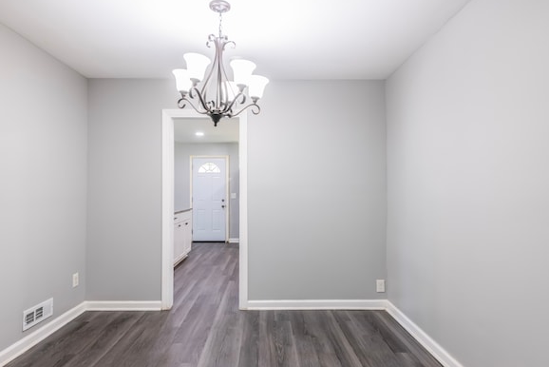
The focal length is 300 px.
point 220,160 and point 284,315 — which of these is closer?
point 284,315

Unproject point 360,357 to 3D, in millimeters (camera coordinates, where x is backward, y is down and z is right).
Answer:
(-2222, 1292, 638)

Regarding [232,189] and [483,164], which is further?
[232,189]

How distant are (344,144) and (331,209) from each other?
0.70 metres

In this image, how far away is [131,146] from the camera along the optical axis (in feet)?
10.2

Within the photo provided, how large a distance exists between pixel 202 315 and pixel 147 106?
2.21 metres

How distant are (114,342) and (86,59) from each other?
246cm

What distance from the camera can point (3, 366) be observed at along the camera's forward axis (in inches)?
79.9

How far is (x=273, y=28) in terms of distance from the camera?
2202 millimetres

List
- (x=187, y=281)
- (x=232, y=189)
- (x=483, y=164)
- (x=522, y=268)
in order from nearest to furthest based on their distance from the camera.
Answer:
1. (x=522, y=268)
2. (x=483, y=164)
3. (x=187, y=281)
4. (x=232, y=189)

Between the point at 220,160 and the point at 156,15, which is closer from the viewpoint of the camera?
the point at 156,15

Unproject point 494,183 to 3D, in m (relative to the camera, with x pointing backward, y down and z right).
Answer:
(-1.73, 0.00, 1.24)

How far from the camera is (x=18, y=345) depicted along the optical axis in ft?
7.18

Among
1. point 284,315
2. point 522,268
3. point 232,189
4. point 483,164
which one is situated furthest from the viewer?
point 232,189

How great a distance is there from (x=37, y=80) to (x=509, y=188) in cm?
343

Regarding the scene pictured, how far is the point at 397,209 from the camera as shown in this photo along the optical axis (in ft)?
9.68

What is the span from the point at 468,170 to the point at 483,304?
0.81 m

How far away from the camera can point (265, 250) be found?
3.14 meters

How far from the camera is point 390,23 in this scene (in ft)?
7.16

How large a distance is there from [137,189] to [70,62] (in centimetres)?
131

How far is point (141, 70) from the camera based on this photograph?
2.91 m

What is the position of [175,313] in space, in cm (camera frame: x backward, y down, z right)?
(-298, 131, -101)

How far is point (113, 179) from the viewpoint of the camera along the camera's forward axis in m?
3.08
